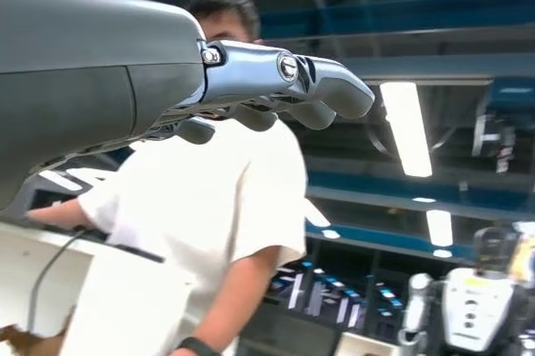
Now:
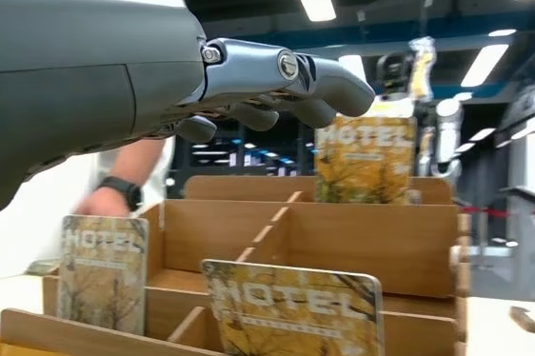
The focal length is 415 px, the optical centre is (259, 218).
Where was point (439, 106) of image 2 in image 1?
out of view
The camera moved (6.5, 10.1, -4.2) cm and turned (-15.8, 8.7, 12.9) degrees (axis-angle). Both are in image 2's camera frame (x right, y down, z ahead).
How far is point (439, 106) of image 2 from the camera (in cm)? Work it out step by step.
Same point in image 1: out of view, so can't triangulate
Depth by eye ≈ 174.9 cm
